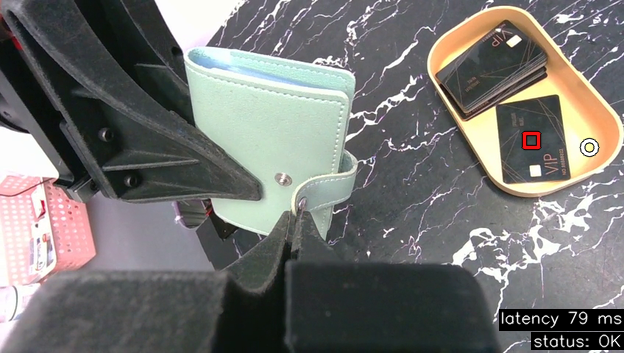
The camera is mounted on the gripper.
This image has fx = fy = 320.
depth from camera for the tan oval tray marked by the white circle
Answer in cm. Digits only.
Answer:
29
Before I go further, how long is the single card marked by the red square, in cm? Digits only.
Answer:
8
